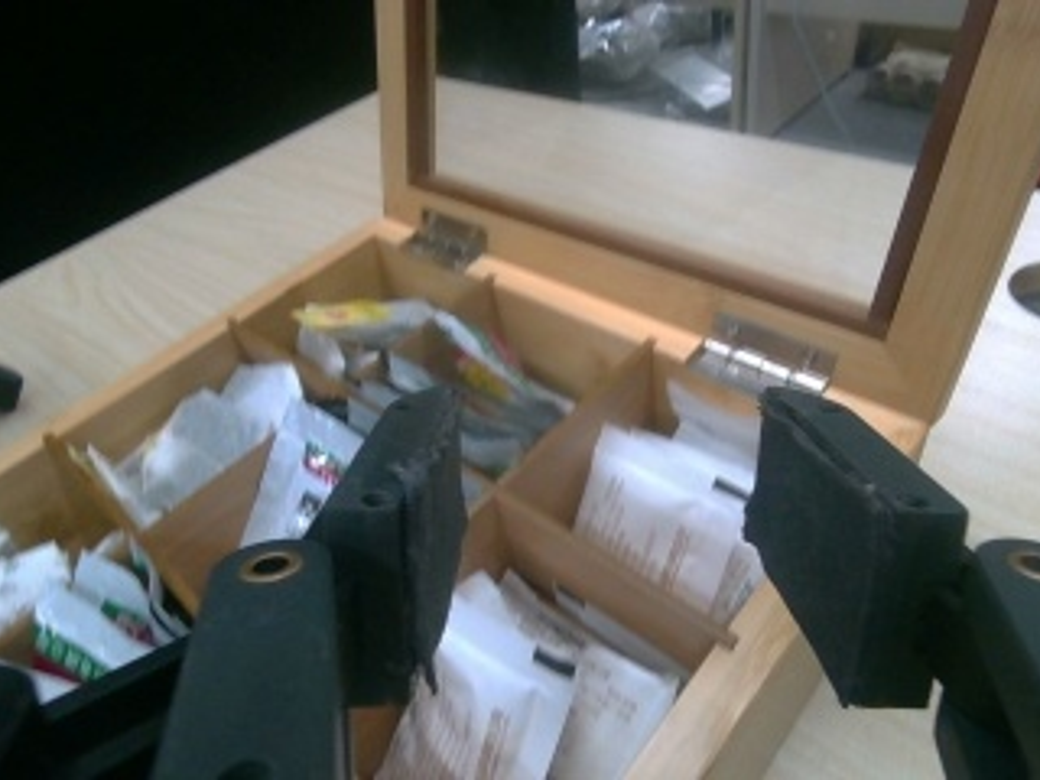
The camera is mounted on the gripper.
I need to know whether the hinge @ (749,355) is too wide for fingers that open to 3 centimetres. Is it? True or false? False
Seen from the wrist camera, is moving the thin white packet @ (313,450) toward the hinge @ (749,355) a move to the right or to the left? right
Toward the thin white packet @ (313,450): must the wooden box @ (726,284) shift left or right in the frame? left
Considering only the vertical axis of the image, is the hinge @ (749,355) down or up from the lid @ (687,219)? down
Taking the thin white packet @ (313,450) as the fixed target, in which direction, right or left, must the lid @ (687,219) travel within the frame? left
relative to the thin white packet @ (313,450), is the wooden box @ (726,284) down or up in the photo up
